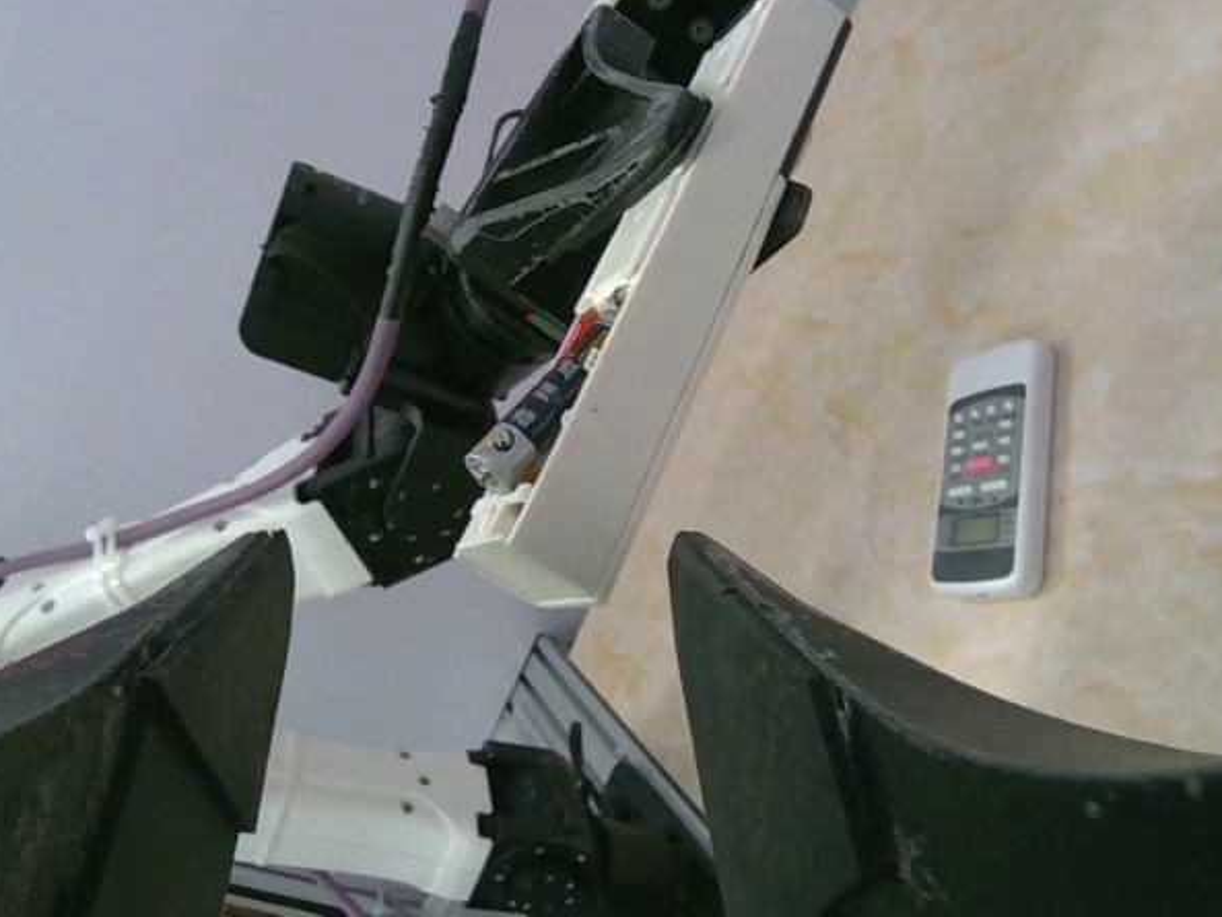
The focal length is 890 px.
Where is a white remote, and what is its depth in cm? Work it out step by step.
Position in the image: (988, 565)
Edge pixels: (941, 466), (1048, 472)
Span in the image = √((1048 - 941)² + (472 - 466)²) = 107 px
True span ≈ 5.0 cm
Distance from the camera = focal length × true span / span in the image = 890 × 5.0 / 107 = 41.6 cm
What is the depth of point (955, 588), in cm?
43.2
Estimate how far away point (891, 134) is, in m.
0.643
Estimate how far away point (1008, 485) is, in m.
0.425
